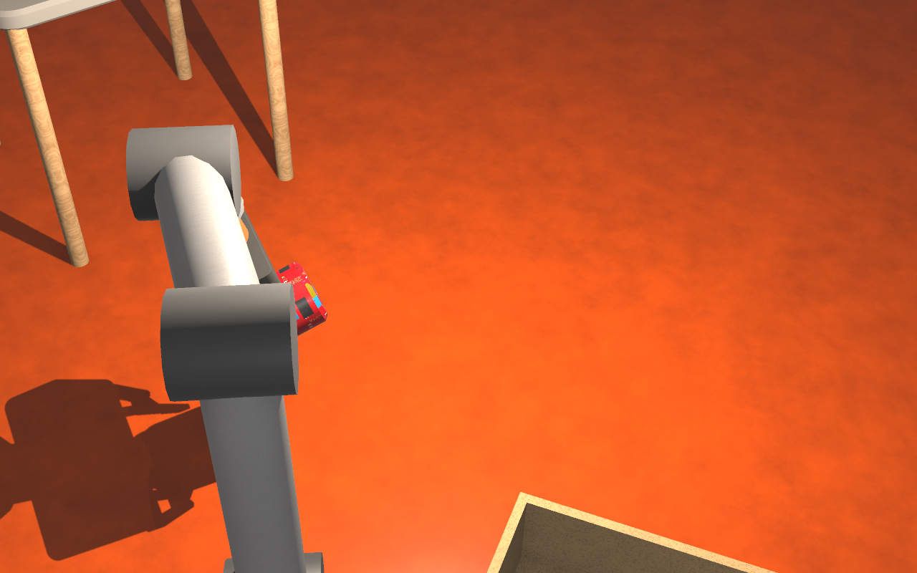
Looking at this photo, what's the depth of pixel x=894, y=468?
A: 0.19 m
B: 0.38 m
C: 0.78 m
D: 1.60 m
D
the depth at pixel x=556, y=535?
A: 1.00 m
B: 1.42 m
B
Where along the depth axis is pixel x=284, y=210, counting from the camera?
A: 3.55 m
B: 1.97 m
B
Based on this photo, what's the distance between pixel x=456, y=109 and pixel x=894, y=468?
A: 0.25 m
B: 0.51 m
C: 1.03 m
C
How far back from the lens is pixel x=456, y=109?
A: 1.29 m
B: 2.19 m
B
